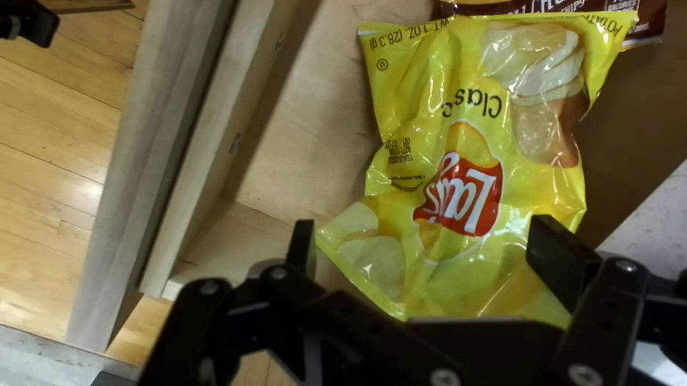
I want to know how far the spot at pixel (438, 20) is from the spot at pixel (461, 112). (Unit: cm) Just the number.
5.2
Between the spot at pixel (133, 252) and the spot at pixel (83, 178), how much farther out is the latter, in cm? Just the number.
91.1
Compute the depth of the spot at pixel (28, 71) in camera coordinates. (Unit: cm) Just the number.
92.4
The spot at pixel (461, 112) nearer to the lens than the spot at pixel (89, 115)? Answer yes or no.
yes
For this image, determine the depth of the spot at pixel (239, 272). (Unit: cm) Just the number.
22.3
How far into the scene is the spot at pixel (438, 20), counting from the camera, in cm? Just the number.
19.9
